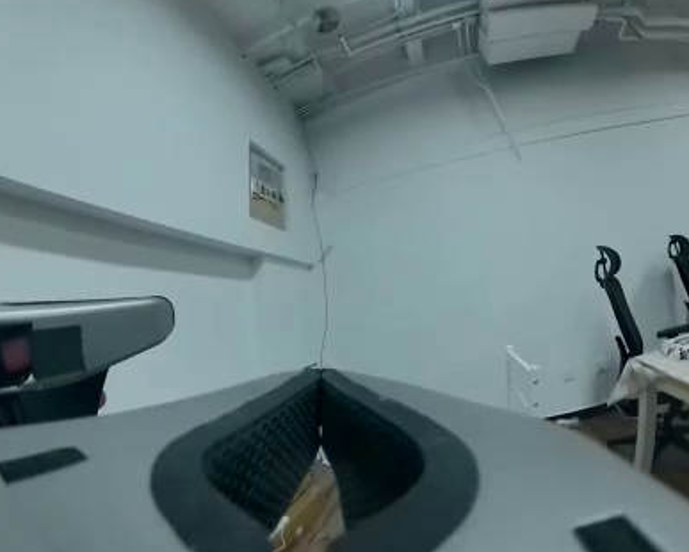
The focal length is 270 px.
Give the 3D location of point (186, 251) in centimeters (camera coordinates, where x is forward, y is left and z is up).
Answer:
(114.6, 75.0, 10.2)

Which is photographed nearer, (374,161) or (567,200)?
(567,200)

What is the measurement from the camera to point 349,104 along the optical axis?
2203mm

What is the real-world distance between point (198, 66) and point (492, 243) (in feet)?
7.086

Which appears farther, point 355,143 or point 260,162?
point 355,143

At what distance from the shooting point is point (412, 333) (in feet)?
6.336

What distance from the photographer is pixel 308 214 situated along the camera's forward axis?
2143mm

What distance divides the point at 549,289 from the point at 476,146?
45.88 inches

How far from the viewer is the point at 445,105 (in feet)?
6.284

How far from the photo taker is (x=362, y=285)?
209.2cm

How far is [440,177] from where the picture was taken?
6.326 ft

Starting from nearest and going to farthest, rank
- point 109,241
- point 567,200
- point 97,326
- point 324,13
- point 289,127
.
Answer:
point 97,326, point 109,241, point 324,13, point 567,200, point 289,127

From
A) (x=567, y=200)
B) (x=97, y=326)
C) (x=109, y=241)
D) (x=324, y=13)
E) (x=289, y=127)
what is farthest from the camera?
(x=289, y=127)

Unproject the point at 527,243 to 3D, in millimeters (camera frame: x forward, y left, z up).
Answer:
(1689, -1280, 202)

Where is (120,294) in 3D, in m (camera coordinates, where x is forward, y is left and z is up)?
(0.822, 0.837, -0.091)

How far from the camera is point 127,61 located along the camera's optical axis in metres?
0.685

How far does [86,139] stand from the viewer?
0.587m

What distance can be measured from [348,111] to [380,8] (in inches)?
36.82

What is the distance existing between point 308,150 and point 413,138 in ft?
3.196

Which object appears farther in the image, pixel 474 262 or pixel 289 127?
pixel 289 127

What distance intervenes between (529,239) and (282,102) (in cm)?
220.8

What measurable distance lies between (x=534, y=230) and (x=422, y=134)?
3.719 ft

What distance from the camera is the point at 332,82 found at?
6.351 feet
